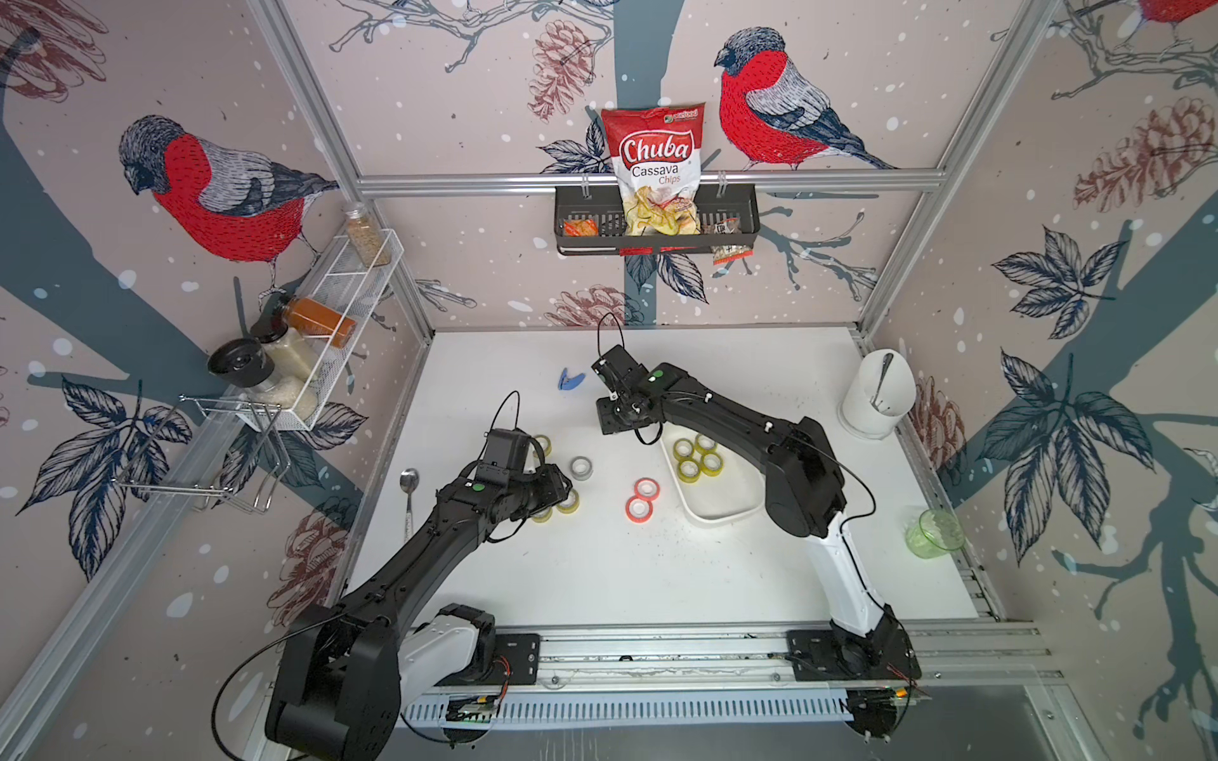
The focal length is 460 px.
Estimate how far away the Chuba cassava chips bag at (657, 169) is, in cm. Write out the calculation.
Real size ~ 16.1 cm
Edges: (613, 169), (701, 169)
Size in pixels = 701 - 613 = 88 px
Distance = focal length * real size / size in pixels = 460 * 16.1 / 88 = 84.2 cm
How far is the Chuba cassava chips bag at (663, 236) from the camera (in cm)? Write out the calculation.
Real size ~ 13.6 cm
Edges: (628, 236), (698, 235)
Size in pixels = sqrt((698 - 628)**2 + (236 - 235)**2) = 70 px
Distance = focal length * real size / size in pixels = 460 * 13.6 / 70 = 89.4 cm
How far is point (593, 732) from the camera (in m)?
0.686
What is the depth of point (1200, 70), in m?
0.538
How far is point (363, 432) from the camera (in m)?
1.002
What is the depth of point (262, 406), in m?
0.614
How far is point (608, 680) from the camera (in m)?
0.734
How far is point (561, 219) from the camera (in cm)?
93.3
